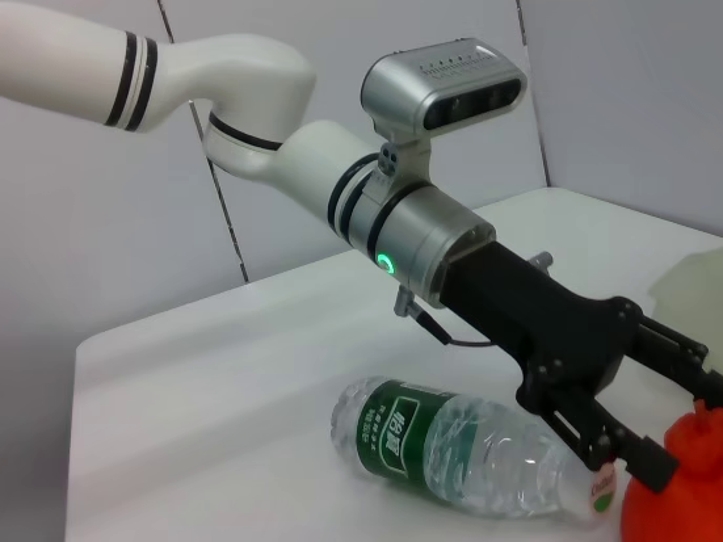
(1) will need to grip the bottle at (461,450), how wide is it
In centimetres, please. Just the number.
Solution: 6.3
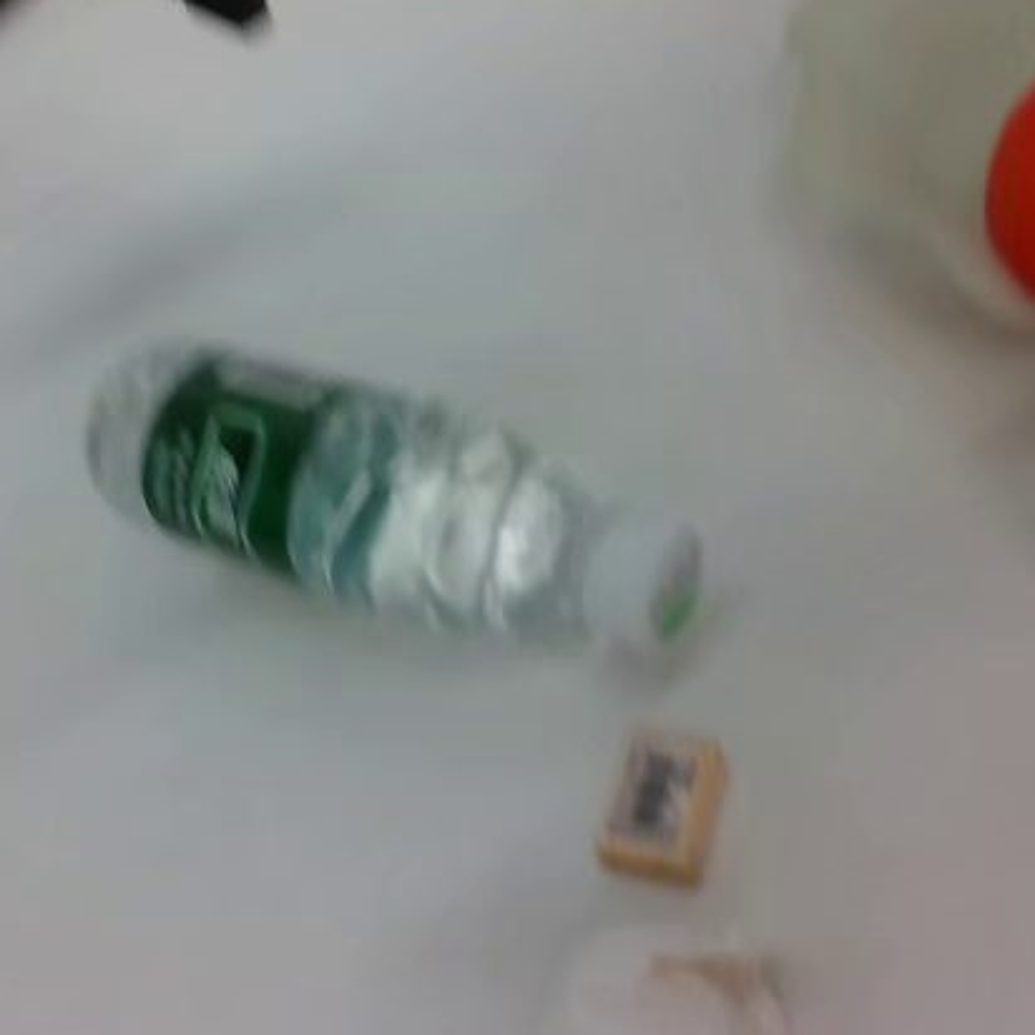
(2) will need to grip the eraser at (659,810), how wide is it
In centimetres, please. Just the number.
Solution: 2.3
